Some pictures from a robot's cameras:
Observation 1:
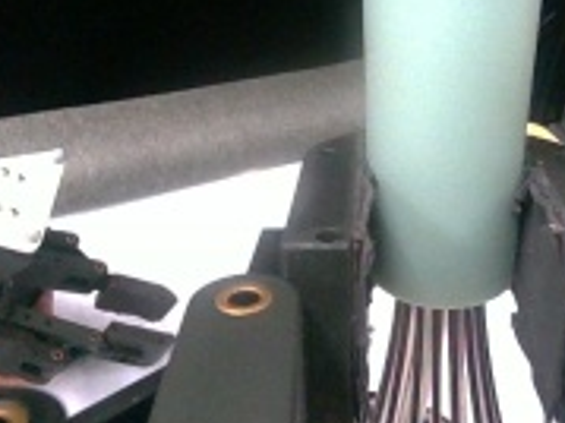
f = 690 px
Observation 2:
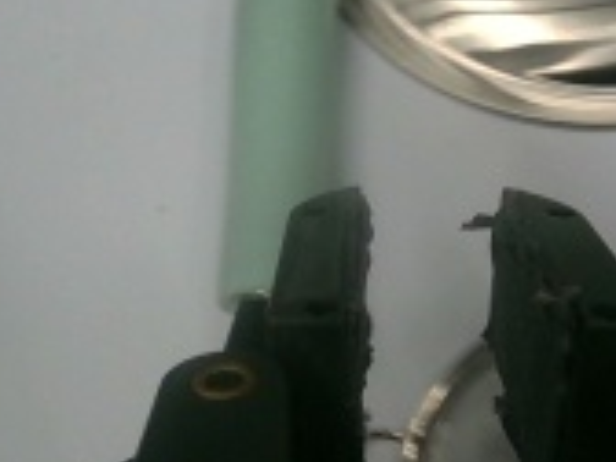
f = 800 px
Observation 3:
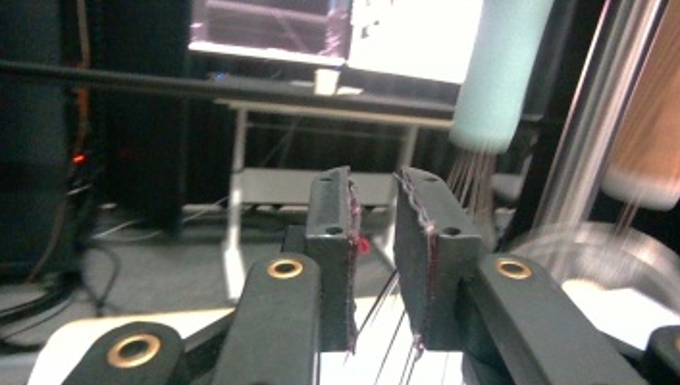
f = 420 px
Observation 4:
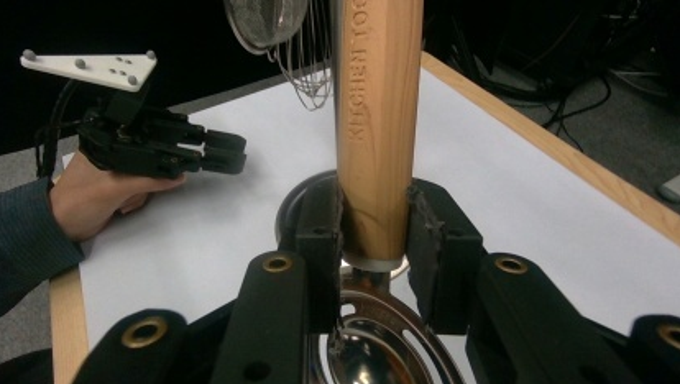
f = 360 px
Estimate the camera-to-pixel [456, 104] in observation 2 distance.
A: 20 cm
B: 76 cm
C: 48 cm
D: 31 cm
A

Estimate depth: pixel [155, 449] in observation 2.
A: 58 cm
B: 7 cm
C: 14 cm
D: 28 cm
B

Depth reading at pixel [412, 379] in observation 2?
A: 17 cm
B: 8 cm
A

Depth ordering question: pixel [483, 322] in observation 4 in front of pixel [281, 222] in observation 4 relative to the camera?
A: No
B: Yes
B

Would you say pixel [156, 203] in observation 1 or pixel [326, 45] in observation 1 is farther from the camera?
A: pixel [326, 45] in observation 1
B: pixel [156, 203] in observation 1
A

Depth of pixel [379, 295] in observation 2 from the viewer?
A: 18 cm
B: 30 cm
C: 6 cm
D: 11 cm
A

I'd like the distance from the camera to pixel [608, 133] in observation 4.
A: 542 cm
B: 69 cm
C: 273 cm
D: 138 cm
D

